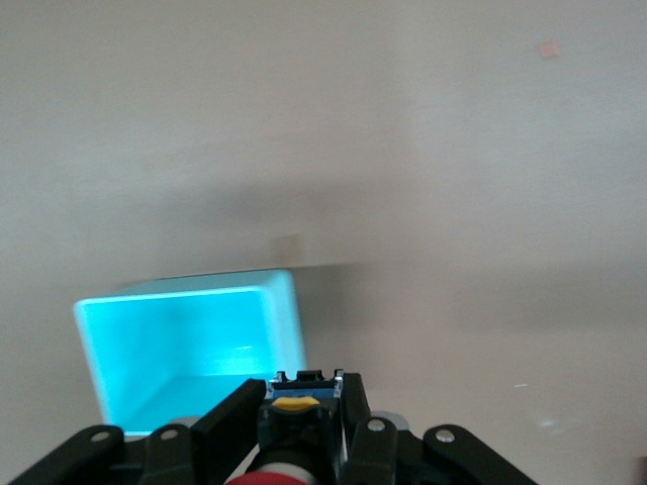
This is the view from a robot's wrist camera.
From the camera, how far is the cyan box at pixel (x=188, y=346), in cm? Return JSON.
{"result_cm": 35.5}
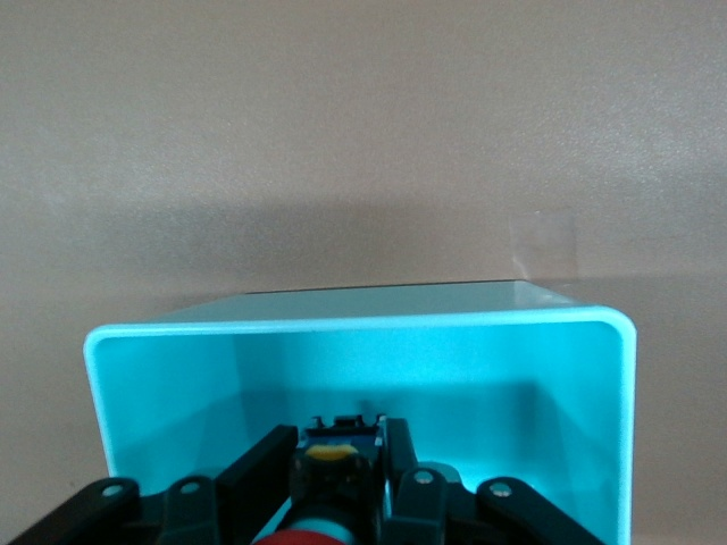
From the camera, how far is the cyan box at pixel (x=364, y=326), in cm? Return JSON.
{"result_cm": 12.4}
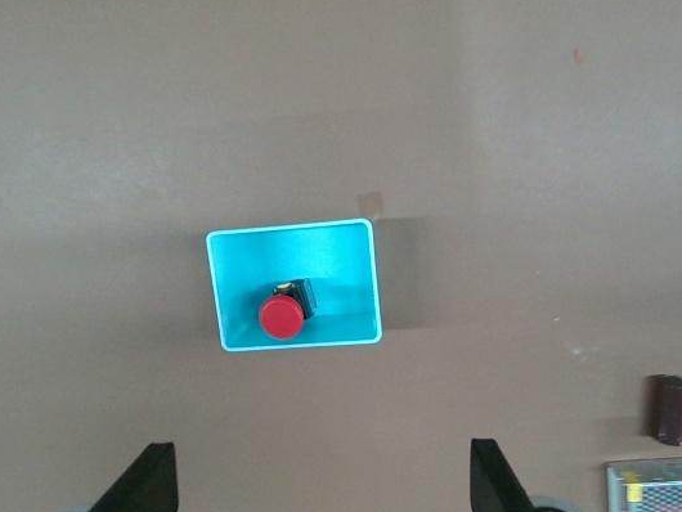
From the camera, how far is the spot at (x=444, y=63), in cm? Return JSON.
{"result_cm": 45.9}
